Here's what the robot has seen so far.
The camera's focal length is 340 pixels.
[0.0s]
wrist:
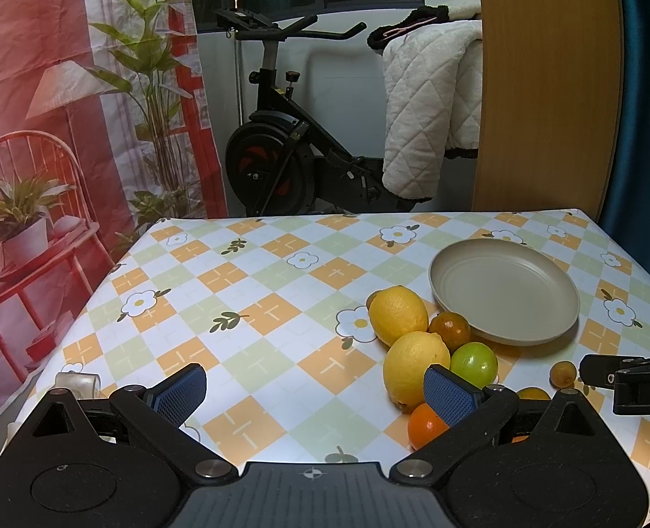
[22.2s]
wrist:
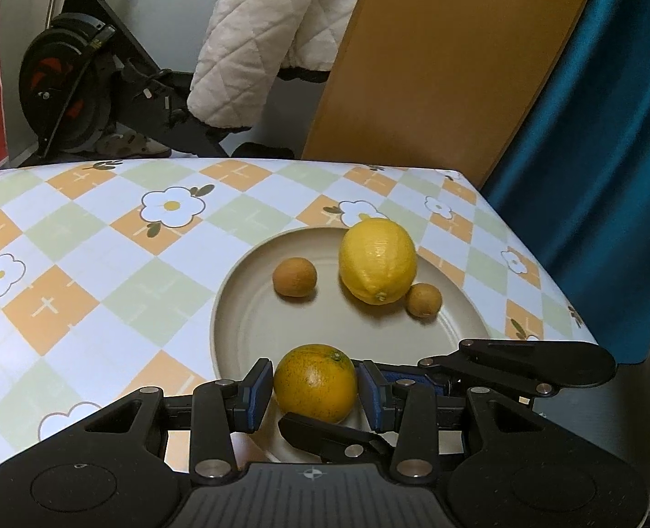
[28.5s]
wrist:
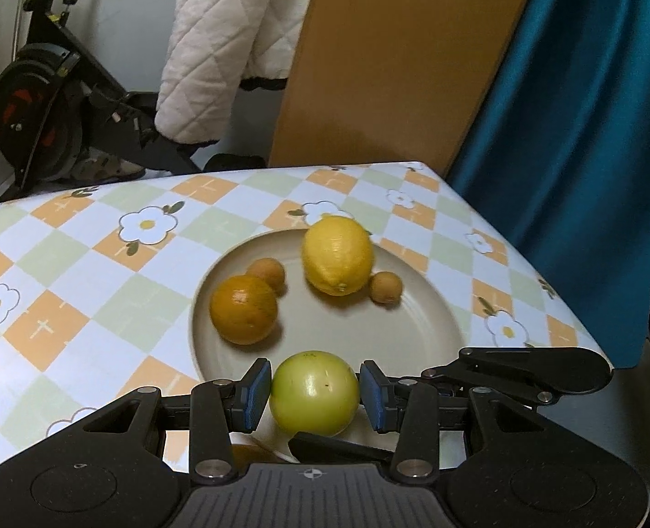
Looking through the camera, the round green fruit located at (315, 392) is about 5.4 in away.
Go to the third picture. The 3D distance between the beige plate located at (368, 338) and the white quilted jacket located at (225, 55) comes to 22.6 in.
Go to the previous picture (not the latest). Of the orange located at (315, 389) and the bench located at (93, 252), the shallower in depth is the orange.
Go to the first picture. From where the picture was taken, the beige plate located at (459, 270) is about 16.6 in away.
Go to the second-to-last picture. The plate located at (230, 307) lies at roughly 7.7 in from the camera.
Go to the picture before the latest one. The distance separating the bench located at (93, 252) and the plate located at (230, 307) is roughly 4.7 in.
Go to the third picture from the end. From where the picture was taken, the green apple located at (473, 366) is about 10.2 in away.
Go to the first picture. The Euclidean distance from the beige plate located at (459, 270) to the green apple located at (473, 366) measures 7.4 in.
